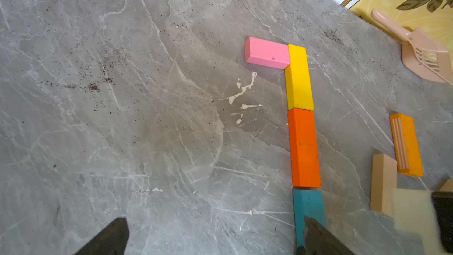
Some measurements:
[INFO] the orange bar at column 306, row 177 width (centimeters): 3
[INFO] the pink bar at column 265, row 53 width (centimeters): 3
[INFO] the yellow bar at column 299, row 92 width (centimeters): 3
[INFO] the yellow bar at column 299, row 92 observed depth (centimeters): 24
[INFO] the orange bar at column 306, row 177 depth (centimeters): 21
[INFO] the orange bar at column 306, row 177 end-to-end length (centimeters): 9
